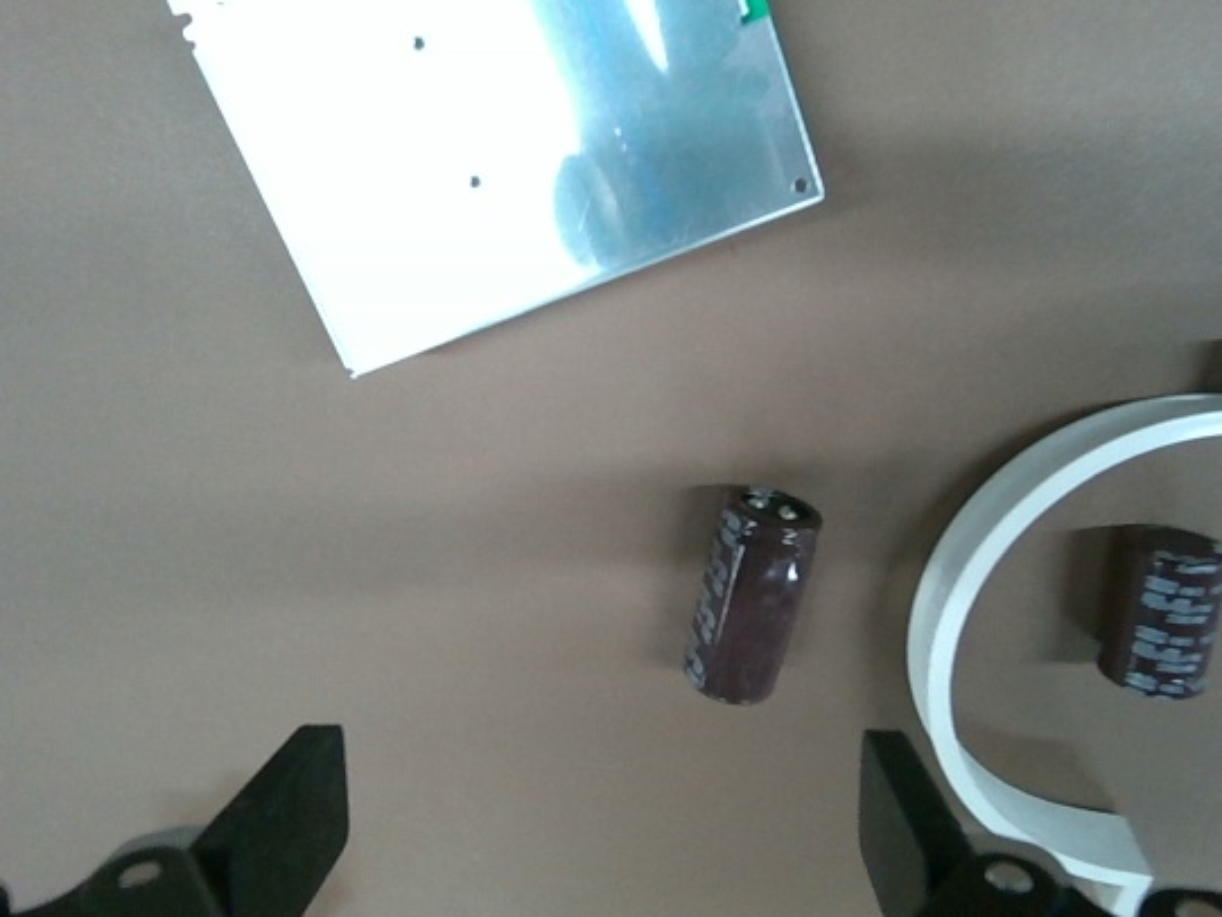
> Would a robot that believes the dark cylindrical electrolytic capacitor at (764, 547) is further left than the brown electrolytic capacitor at (1159, 633) in this view be mistaken?
No.
> Hauling the dark cylindrical electrolytic capacitor at (764, 547) over to the brown electrolytic capacitor at (1159, 633), which side of the dark cylindrical electrolytic capacitor at (764, 547) is the leading side, right or left?
Right.
